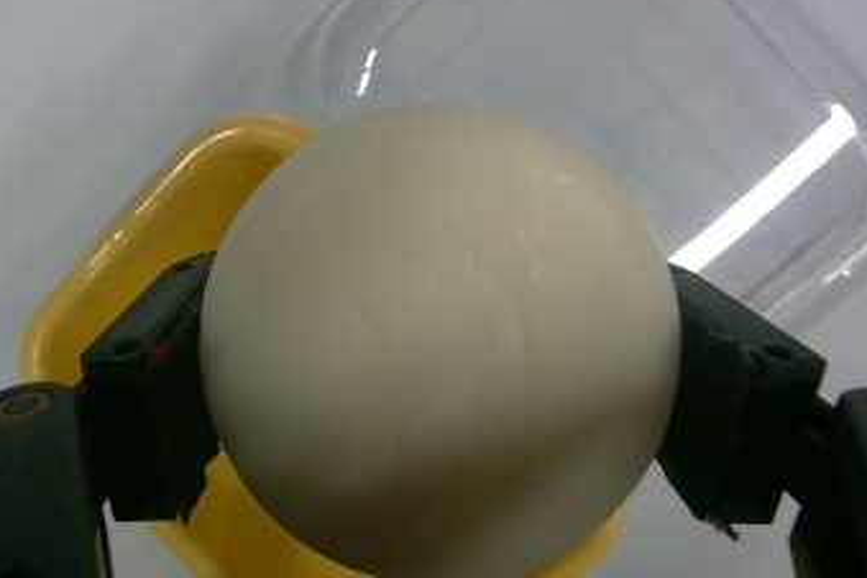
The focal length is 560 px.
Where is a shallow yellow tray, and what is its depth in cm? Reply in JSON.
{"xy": [234, 546], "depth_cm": 14.0}
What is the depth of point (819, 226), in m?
0.144
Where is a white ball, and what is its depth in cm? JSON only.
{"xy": [441, 318], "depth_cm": 6.9}
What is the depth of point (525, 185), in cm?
7.0
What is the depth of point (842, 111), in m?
0.140
